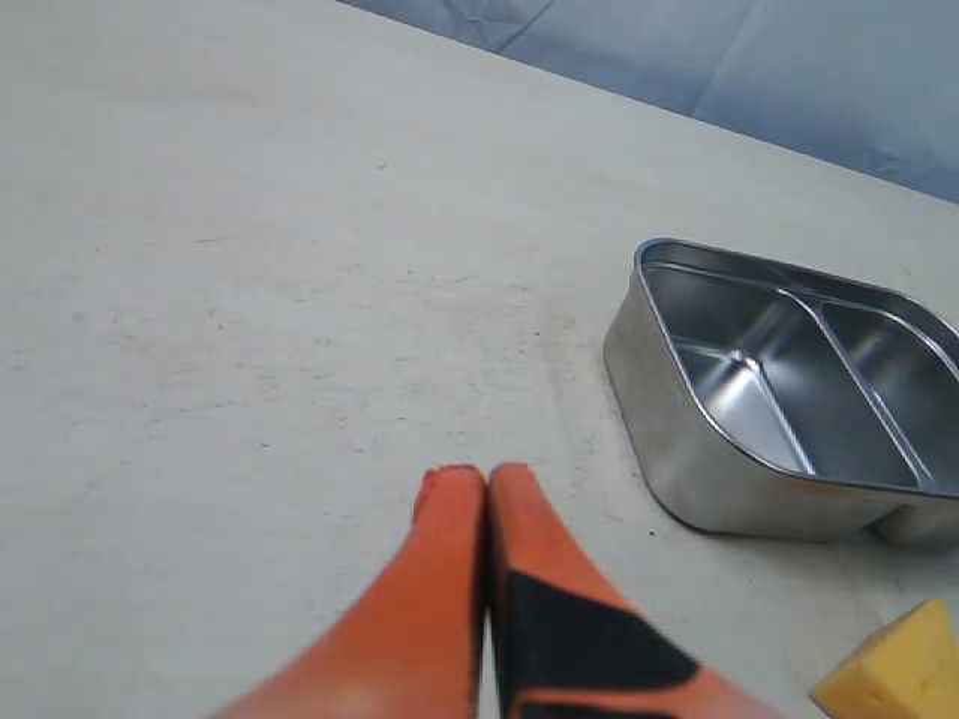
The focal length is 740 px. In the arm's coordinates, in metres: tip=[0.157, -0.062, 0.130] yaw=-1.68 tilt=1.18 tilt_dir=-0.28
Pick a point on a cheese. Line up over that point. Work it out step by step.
Cheese: at (901, 674)
Spot straight below the gripper: below the image
Gap right in the image ~ 0.209 m
Gap up in the image ~ 0.040 m
Image right, in the arm's axes = (cos(yaw), sin(yaw)) = (cos(-1.68), sin(-1.68)) = (-0.109, -0.994)
Image up, in the arm's axes = (-sin(yaw), cos(yaw)) = (0.994, -0.109)
Move = gap right * image right + gap up * image up = 0.209 * (-0.109, -0.994) + 0.040 * (0.994, -0.109) = (0.017, -0.212) m
New position = tip + move = (0.157, -0.062) + (0.017, -0.212) = (0.174, -0.274) m
Length of the move = sqrt(0.017**2 + (-0.212)**2) = 0.213 m
Lined up before the move (within 0.02 m)? 0.213 >= 0.02, so no
